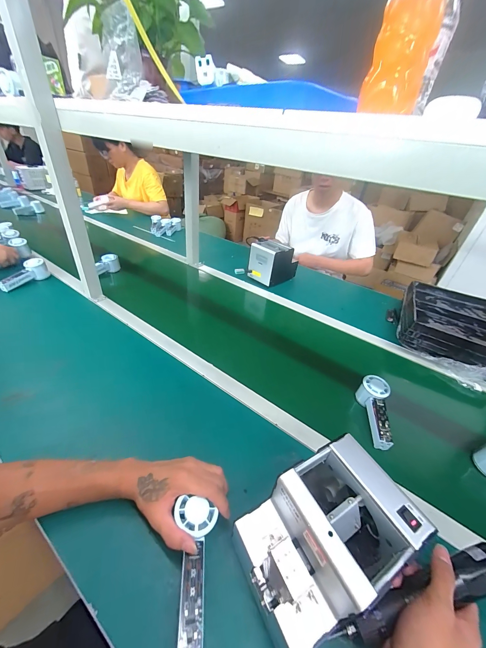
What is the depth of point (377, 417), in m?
0.513
